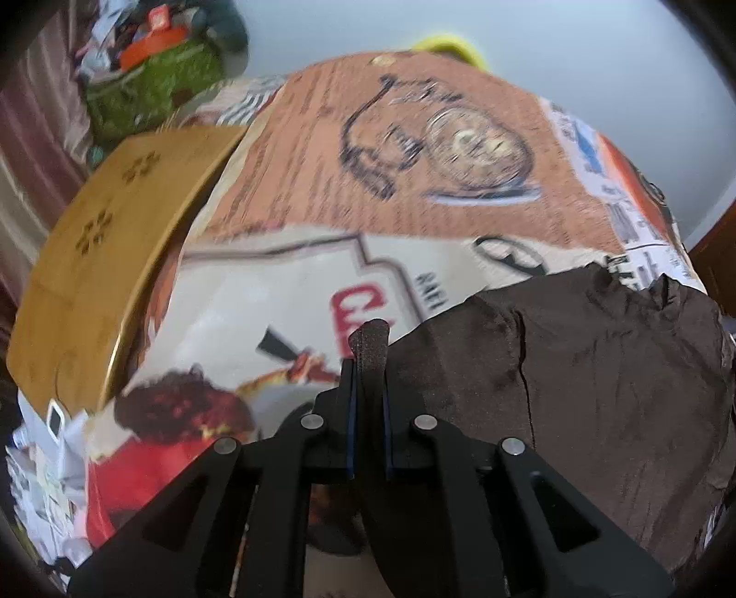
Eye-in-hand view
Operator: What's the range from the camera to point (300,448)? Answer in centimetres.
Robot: Depth: 7 centimetres.
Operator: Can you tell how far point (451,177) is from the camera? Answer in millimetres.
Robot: About 259 millimetres from the camera.
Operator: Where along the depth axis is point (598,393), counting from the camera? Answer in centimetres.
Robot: Looks like 12 centimetres.
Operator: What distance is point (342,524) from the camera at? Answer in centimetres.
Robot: Its depth is about 9 centimetres.
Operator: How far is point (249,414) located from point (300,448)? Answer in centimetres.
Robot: approx 8 centimetres
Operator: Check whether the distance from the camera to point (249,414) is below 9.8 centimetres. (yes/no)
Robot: No
